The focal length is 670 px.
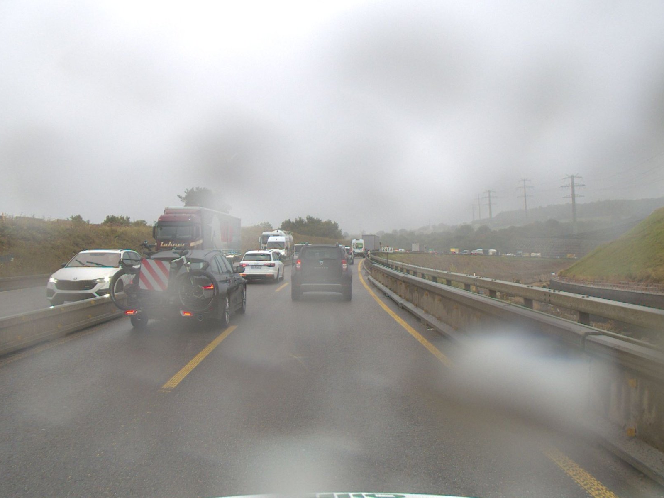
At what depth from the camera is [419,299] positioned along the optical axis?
15.3 meters

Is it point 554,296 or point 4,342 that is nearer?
point 554,296

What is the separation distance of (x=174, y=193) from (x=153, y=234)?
7000 centimetres

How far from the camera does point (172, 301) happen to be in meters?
10.9

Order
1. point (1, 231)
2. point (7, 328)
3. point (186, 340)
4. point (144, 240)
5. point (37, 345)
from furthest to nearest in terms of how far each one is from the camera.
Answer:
point (144, 240) → point (1, 231) → point (186, 340) → point (37, 345) → point (7, 328)

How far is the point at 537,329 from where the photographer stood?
6.75 metres

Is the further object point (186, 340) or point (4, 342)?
point (186, 340)

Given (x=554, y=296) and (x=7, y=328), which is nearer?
(x=554, y=296)

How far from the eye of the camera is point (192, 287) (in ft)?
36.2

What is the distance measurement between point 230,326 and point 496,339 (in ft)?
16.0

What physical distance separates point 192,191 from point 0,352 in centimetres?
372

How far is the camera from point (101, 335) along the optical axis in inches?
417

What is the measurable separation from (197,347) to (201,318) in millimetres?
443

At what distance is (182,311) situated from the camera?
10895 millimetres

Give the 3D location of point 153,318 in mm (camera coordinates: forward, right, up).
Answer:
(10834, -2907, -1076)

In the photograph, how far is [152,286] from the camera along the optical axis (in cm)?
1086

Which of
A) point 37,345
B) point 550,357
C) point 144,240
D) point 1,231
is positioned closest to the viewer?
point 550,357

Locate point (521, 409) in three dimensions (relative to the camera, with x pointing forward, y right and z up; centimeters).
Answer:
(665, 187, -151)

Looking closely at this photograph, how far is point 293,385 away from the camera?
747cm

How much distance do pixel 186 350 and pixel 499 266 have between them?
16.7 ft

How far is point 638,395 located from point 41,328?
9309 mm

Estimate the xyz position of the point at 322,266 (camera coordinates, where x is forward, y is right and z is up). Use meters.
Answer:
(19.09, -0.29, -0.47)

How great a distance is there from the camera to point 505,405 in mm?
6602
